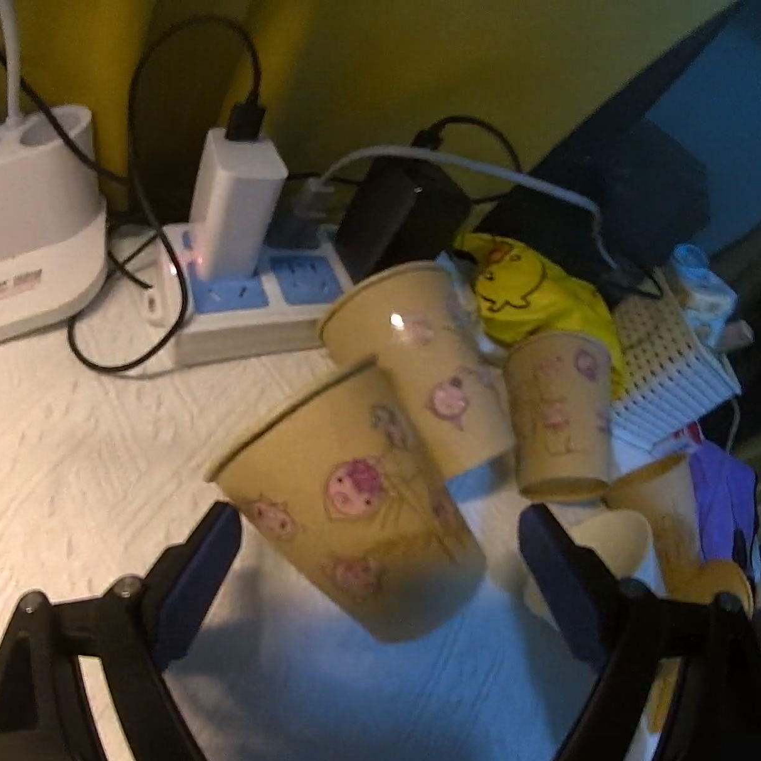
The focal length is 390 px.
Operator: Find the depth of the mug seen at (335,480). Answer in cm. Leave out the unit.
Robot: 9.7
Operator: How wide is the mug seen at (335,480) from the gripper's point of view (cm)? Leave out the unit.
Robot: 5.4
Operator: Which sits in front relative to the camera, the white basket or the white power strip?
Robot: white power strip
